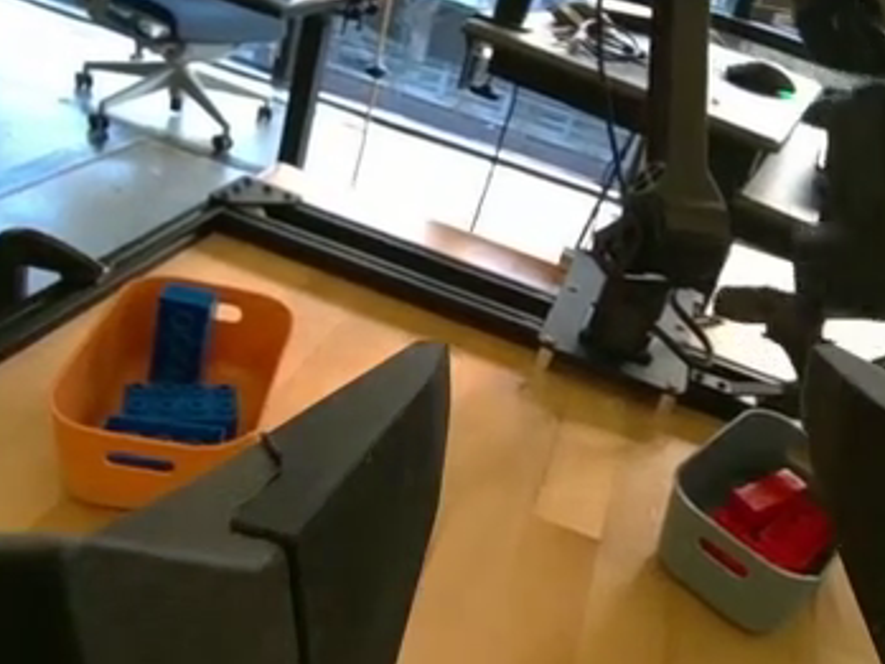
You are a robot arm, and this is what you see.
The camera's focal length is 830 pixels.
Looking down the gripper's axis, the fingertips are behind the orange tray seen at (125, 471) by 25.4 centimetres.
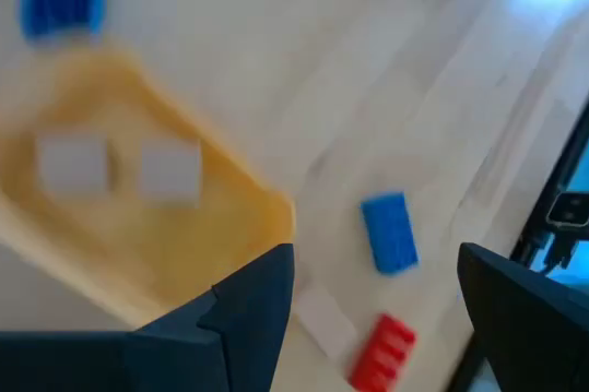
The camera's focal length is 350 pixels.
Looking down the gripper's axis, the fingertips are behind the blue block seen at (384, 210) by 17.8 centimetres.
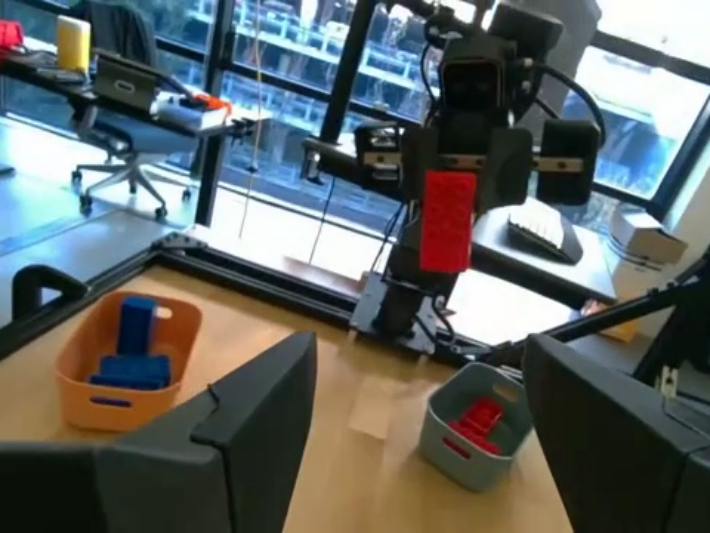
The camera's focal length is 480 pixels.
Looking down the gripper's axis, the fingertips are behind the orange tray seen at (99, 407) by 24.5 centimetres.
